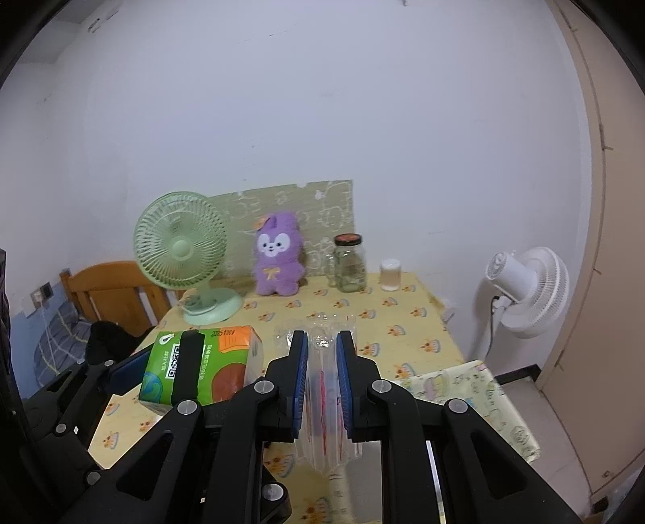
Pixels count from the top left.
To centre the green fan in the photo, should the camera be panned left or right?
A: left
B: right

A

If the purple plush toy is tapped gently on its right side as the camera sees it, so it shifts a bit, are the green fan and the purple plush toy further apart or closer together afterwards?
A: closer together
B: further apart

A

